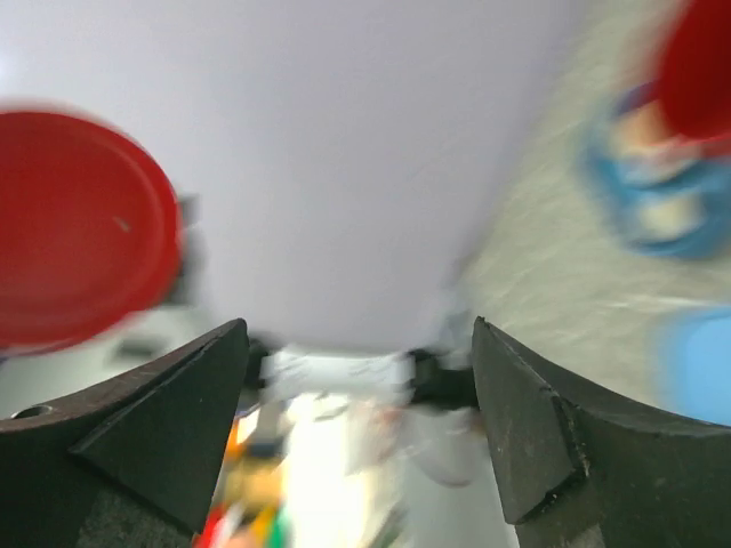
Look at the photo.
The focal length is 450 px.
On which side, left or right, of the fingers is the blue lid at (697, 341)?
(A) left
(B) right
(B)
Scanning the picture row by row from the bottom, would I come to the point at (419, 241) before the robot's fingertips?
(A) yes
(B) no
(B)
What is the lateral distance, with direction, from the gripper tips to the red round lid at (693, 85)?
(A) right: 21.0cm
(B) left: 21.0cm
(A)
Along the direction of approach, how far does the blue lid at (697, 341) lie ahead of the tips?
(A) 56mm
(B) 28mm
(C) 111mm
(C)
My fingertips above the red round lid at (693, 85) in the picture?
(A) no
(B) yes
(A)
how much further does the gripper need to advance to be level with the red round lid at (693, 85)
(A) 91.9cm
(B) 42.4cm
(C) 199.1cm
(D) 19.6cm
(D)
